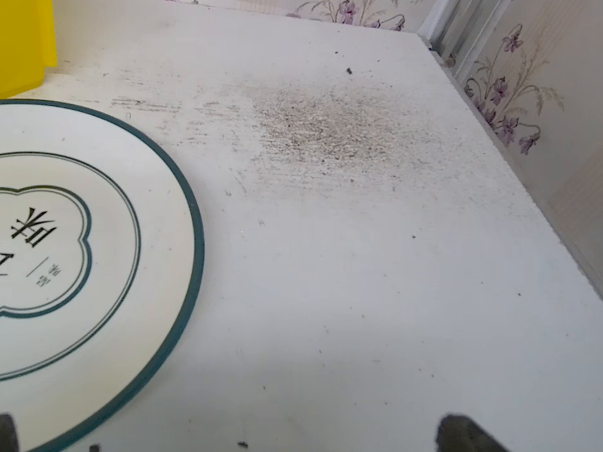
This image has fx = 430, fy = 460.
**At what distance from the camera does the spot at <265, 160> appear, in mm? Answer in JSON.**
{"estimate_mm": 273}

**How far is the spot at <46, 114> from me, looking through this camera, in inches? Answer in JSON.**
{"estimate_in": 8.8}

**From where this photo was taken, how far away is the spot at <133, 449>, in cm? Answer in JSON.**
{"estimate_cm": 15.8}

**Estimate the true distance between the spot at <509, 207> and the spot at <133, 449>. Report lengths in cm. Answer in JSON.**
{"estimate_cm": 26.5}

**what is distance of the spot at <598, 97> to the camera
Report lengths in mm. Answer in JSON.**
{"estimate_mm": 378}

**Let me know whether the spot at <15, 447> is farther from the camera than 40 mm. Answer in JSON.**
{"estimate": true}

